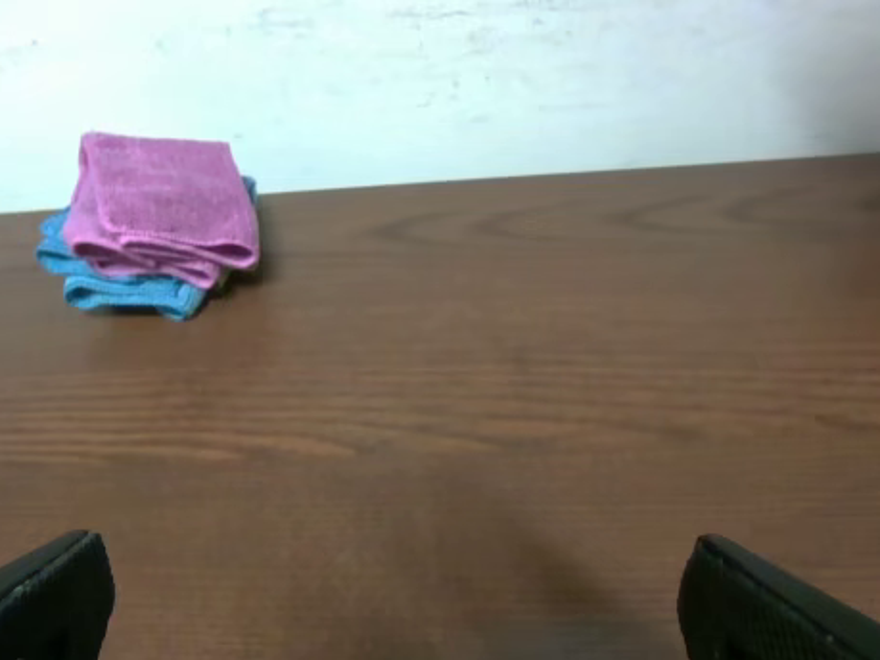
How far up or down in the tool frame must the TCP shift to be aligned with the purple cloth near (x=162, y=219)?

The gripper should go 3.5 cm down.

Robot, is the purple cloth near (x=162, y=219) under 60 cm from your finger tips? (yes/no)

Yes

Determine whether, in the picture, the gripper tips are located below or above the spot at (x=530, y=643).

The gripper tips appear above the spot at (x=530, y=643) in the picture.

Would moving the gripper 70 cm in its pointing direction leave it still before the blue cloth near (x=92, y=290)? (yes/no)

No

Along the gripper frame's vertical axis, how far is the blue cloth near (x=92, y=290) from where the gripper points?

Move the gripper 8.6 cm down.

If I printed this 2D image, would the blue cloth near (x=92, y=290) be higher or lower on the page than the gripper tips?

In the 2D image, the blue cloth near (x=92, y=290) appears higher than the gripper tips.

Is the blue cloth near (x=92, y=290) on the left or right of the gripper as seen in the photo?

I'm going with left.

